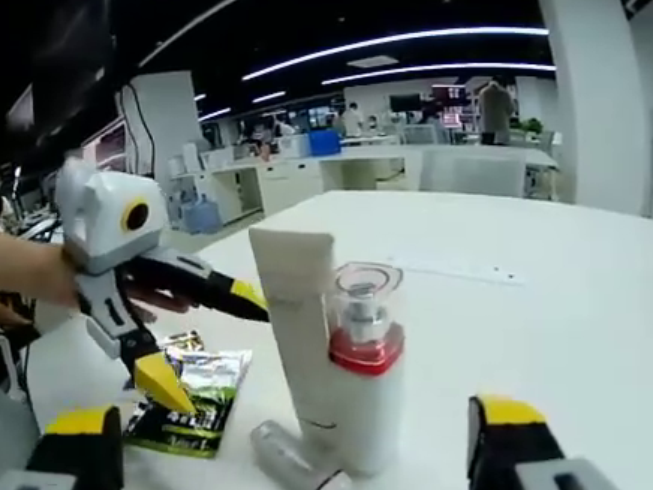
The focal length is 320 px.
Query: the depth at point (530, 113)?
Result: 424 centimetres
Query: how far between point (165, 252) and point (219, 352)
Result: 18 centimetres
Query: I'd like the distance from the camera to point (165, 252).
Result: 24 centimetres
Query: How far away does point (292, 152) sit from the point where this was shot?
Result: 300 centimetres
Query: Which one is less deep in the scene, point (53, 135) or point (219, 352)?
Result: point (219, 352)
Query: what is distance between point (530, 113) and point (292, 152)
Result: 431 centimetres
